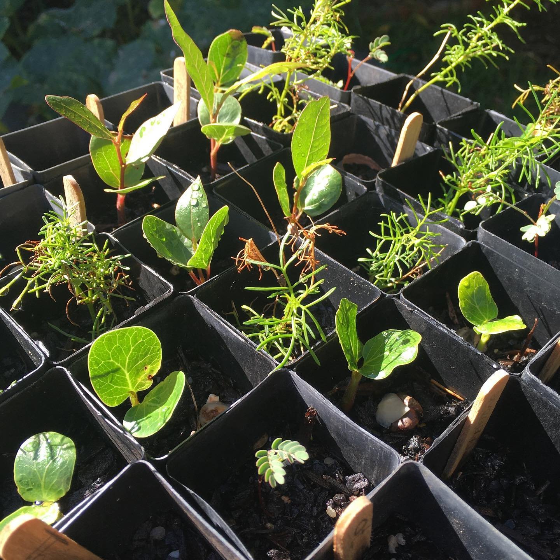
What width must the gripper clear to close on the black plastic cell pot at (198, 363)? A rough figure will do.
The black plastic cell pot at (198, 363): about 0.05 m.
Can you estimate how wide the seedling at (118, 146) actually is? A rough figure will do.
0.05 m, roughly.
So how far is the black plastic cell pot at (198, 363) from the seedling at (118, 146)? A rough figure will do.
I'd say 0.08 m.
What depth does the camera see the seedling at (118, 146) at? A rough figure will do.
The depth is 0.29 m.
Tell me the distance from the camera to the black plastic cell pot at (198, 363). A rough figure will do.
Maybe 0.28 m.
